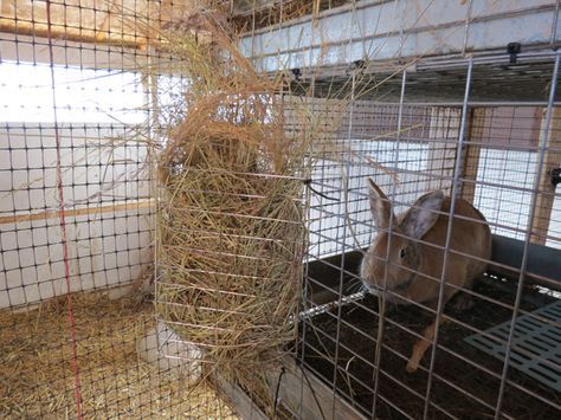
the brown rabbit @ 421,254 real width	197 mm
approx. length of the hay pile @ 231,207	428 mm
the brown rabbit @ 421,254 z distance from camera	1069 mm
